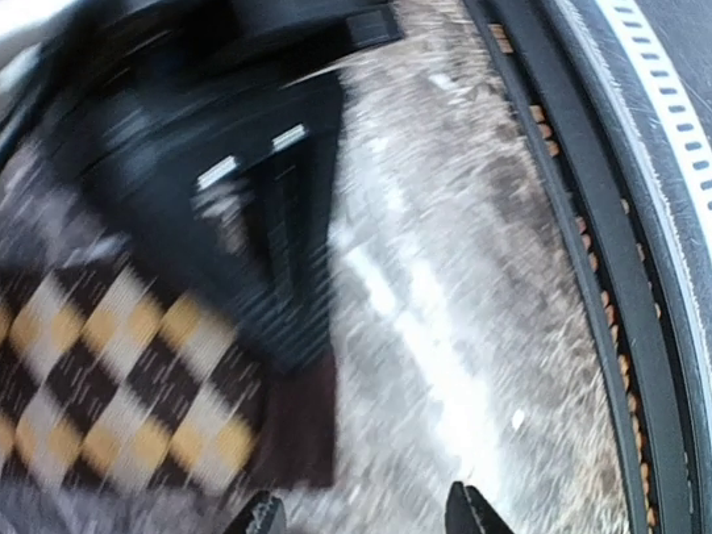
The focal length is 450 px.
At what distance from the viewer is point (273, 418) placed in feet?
0.449

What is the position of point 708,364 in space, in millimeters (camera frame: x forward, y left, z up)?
(164, -166, -46)

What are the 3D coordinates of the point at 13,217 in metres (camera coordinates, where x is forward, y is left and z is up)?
(0.133, 0.127, 0.018)

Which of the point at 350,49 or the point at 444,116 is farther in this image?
the point at 444,116

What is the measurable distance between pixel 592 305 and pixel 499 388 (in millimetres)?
53

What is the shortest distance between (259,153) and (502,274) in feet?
0.328

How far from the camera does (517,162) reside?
0.168m

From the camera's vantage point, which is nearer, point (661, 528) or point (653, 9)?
point (661, 528)

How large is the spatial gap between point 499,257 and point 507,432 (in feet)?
0.208

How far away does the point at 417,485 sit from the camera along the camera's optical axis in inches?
5.49

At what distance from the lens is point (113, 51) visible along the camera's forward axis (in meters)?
0.066

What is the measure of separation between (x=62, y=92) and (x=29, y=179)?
0.085 m

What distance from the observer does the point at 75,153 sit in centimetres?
8.2

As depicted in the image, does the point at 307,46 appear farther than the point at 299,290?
No

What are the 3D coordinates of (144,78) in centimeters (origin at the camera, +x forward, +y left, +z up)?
(7.3, 3.9, 3.5)

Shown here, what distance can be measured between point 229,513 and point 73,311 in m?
0.085

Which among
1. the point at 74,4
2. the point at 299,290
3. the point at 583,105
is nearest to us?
the point at 74,4

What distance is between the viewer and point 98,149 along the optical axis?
7.5 centimetres

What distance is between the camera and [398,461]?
0.460ft

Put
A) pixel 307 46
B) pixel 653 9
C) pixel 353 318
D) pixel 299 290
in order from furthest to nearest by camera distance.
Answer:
pixel 653 9, pixel 353 318, pixel 299 290, pixel 307 46

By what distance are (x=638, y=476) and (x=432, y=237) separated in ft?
0.451

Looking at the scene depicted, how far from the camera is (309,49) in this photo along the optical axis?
9.3 centimetres

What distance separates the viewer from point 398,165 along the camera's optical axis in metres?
0.160
